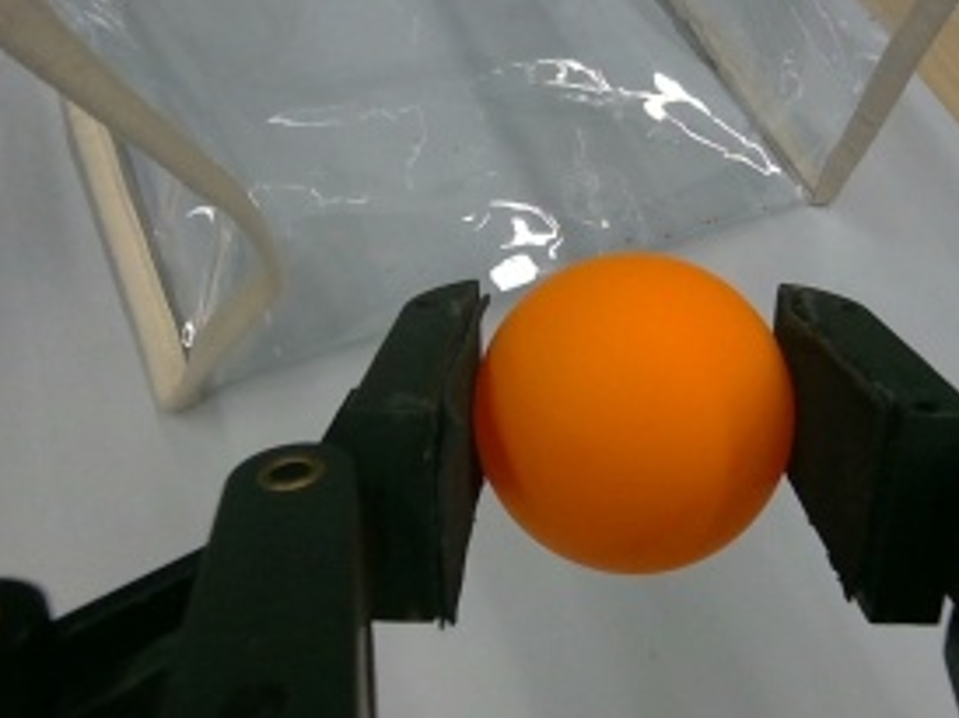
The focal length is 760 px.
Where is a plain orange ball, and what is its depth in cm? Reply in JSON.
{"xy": [631, 411], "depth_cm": 8.1}
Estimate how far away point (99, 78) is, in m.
0.12
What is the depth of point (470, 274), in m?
0.26
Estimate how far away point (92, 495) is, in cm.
20.4
